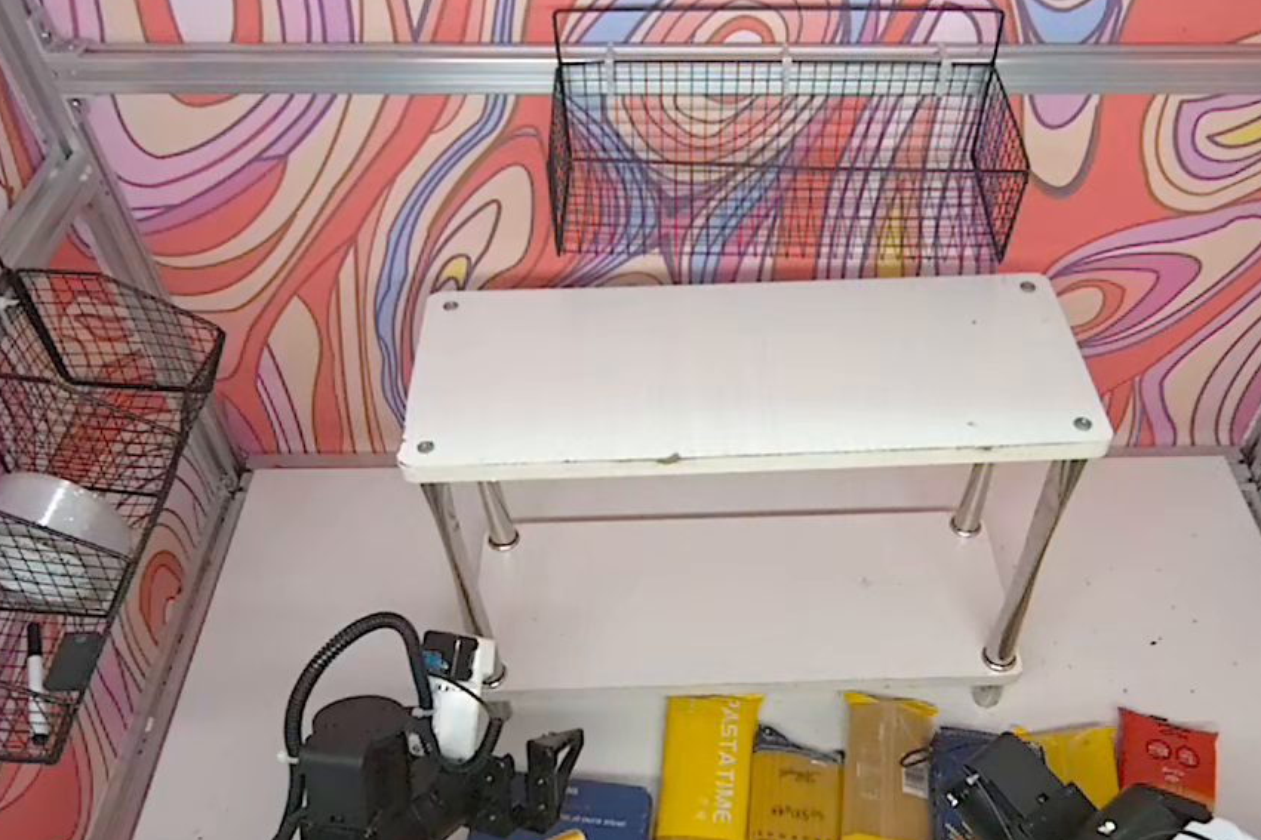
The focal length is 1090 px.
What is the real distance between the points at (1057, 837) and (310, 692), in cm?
45.8
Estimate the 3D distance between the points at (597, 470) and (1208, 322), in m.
0.763
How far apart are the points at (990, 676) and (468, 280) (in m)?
0.646
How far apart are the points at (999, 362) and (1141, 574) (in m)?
0.421
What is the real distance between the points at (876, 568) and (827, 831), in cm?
27.7
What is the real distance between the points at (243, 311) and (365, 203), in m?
0.192
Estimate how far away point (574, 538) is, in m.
1.086
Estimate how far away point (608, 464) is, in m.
0.751
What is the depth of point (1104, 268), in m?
1.109
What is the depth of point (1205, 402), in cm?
124.8
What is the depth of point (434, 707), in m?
0.742
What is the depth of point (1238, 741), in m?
1.005
